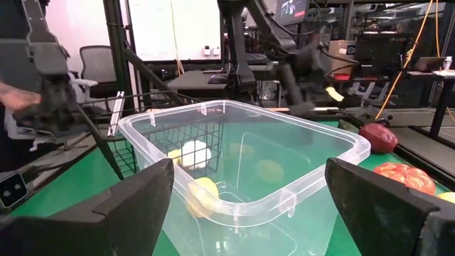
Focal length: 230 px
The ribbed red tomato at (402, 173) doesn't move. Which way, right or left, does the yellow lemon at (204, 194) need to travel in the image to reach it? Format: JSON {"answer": "right"}
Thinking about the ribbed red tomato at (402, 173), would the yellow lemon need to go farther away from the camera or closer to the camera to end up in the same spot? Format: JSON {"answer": "farther"}
